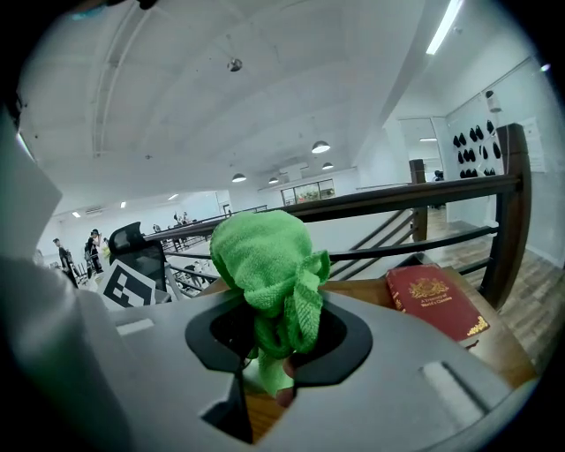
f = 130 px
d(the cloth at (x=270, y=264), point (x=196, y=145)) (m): 4.86
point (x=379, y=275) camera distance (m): 1.64
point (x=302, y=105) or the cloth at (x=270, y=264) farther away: point (x=302, y=105)
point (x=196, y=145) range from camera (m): 3.37
